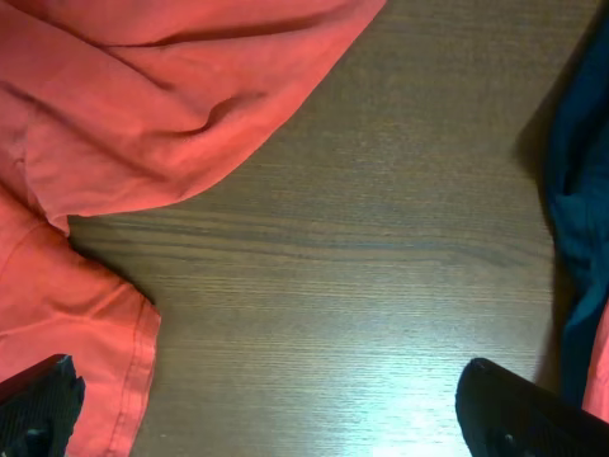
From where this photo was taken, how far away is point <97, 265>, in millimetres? Somewhere near 290 mm.
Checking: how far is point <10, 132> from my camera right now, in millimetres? The depth is 277 mm.
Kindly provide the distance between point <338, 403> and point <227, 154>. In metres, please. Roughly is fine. Estimated: 0.21 m.
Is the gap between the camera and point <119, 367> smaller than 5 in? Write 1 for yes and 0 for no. 0
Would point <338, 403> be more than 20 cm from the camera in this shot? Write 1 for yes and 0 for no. 1
